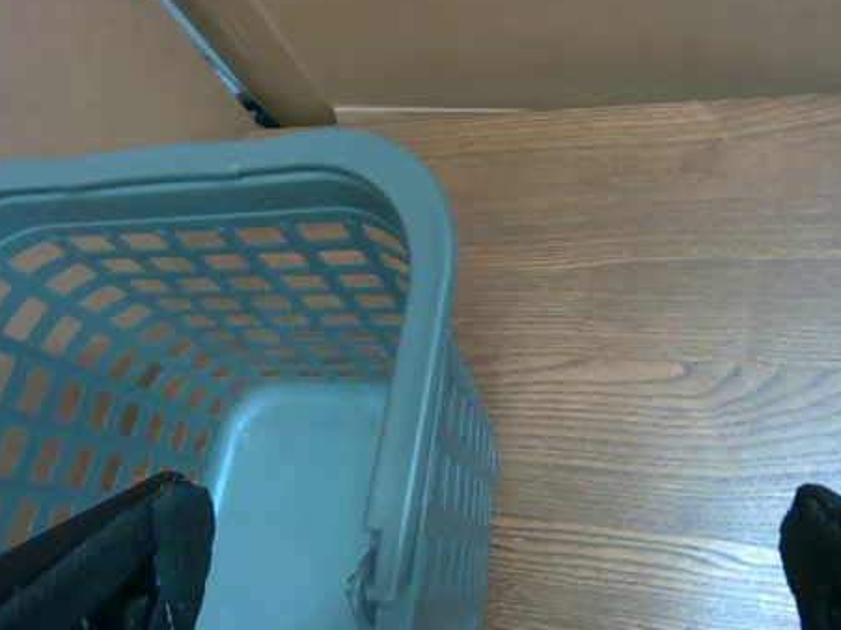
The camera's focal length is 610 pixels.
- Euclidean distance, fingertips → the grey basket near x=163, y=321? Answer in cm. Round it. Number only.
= 38
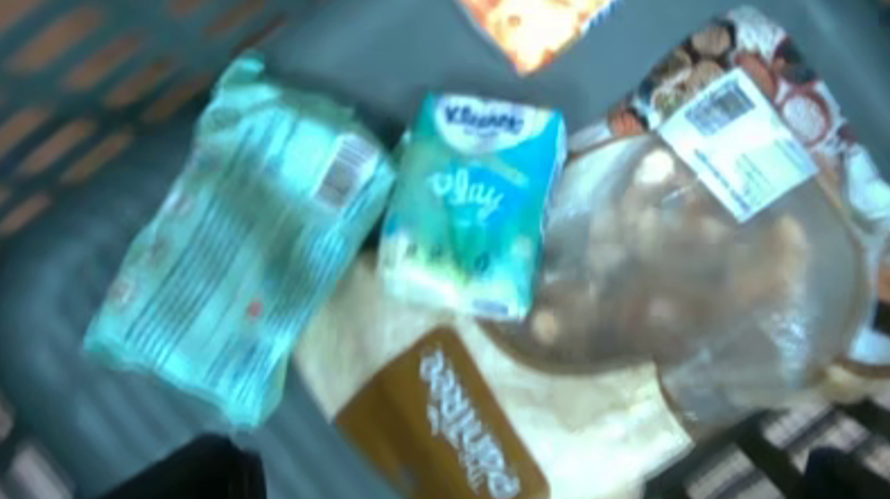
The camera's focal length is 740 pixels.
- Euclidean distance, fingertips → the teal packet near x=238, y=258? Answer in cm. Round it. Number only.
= 20
